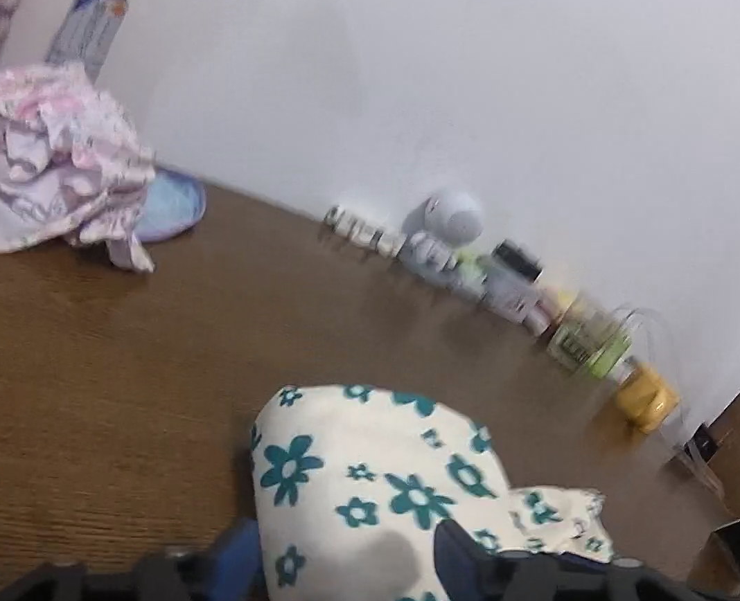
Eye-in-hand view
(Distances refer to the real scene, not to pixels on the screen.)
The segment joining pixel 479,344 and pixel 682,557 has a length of 34.1 cm.
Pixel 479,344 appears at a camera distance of 60.5 cm.
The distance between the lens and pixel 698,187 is 89.9 cm.
